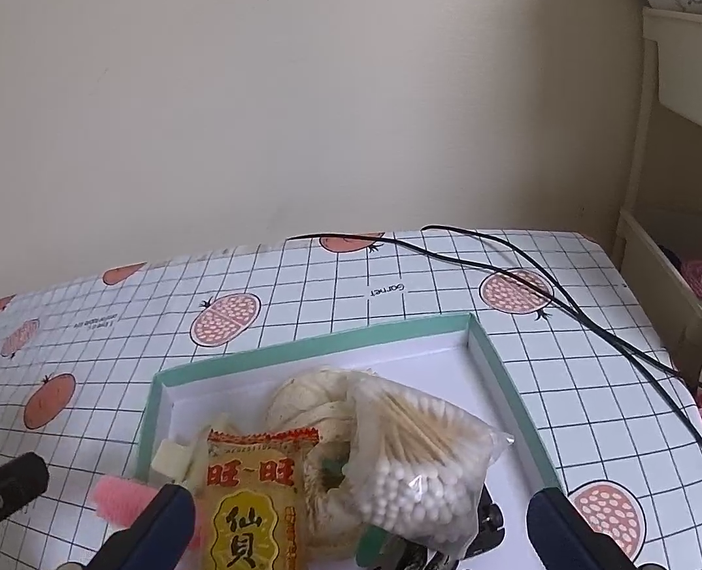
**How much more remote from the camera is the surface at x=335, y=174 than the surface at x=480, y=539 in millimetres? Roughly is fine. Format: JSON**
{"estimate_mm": 317}

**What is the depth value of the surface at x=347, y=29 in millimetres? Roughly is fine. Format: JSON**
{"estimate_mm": 365}

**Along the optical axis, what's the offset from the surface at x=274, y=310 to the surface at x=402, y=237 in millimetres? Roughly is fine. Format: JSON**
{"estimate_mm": 69}

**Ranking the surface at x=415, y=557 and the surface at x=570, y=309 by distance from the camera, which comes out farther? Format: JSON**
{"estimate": "surface at x=570, y=309"}

